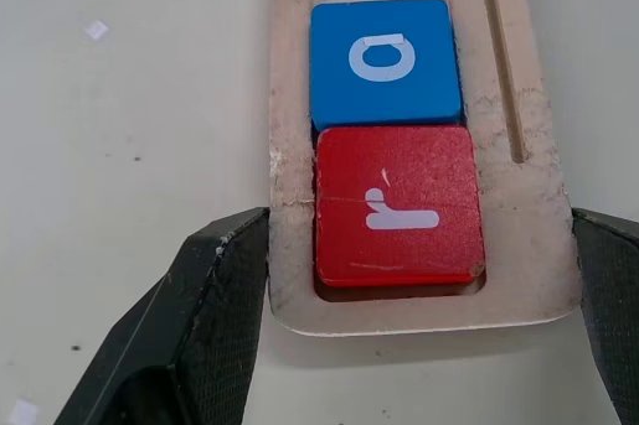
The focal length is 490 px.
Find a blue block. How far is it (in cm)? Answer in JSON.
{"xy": [382, 57], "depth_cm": 10.6}
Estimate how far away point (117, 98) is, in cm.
12.1
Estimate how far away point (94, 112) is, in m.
0.119
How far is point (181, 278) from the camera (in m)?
0.072
